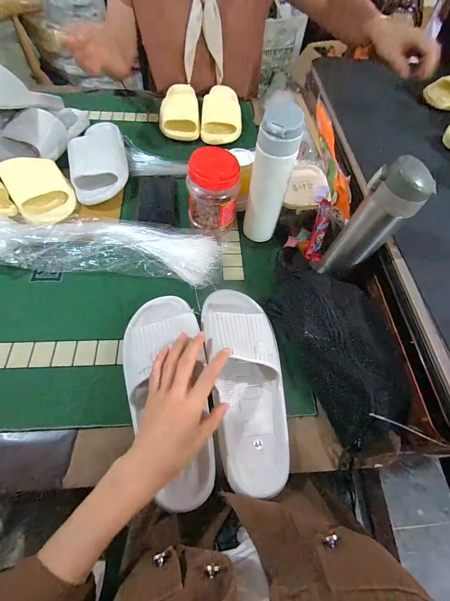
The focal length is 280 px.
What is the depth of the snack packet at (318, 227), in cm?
52.7
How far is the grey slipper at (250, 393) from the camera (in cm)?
38.7
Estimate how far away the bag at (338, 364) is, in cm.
44.9
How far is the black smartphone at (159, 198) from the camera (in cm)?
58.9
